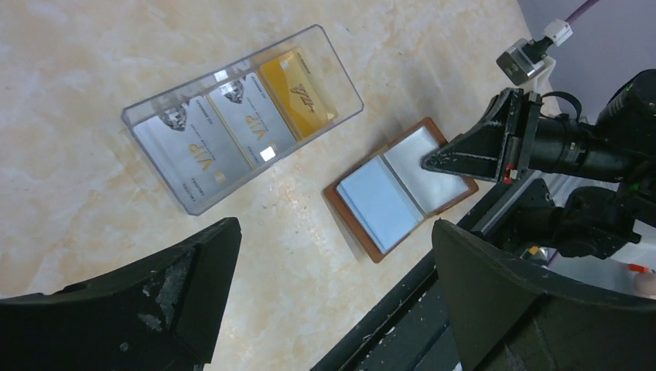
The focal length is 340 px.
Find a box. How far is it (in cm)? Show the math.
Position in the image: (215, 129)
Endpoints: (219, 69), (276, 160)
Size in the image = sqrt((276 - 219)^2 + (160 - 69)^2) = 107 px
Real size: about 10.5 cm
Distance = focal length * real size / size in the image = 340 * 10.5 / 107 = 33.4 cm
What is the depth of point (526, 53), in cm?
35.4
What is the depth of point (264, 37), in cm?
36.1
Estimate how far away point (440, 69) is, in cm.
48.7
